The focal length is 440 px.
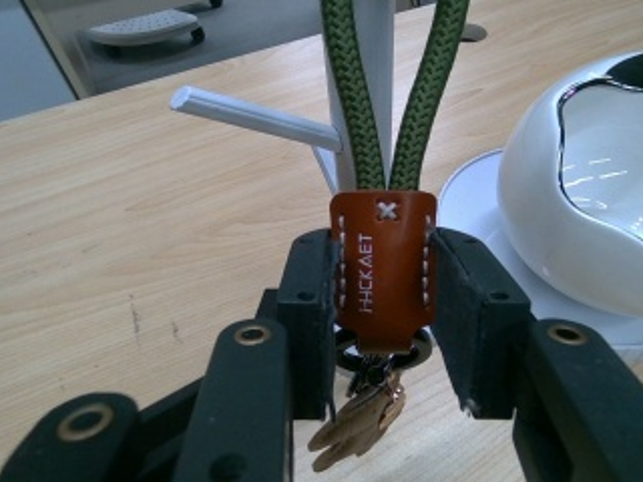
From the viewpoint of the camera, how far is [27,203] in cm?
33.2

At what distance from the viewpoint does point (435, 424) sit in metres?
0.207

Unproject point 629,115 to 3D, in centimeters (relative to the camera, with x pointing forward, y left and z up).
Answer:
(23.7, -17.4, 7.1)

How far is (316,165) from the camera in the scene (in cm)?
33.9

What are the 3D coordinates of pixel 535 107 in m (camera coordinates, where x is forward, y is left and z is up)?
(0.209, -0.105, 0.066)

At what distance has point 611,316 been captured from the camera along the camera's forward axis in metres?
0.224

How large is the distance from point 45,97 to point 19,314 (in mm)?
1247

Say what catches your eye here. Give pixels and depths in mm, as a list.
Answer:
- orange leather key tag [382, 264]: 95 mm

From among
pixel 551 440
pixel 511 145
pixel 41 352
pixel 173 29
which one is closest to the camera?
pixel 551 440

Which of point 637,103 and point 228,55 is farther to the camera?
point 228,55

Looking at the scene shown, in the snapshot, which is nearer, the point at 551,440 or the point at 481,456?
the point at 551,440

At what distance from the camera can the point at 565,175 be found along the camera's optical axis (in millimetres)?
249

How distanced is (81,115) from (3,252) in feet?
0.540

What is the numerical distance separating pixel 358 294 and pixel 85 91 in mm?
1515

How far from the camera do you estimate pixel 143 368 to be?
0.238 metres

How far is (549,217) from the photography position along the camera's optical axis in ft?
0.616

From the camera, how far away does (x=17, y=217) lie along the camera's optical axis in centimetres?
32.3

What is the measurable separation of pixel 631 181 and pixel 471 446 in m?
0.182
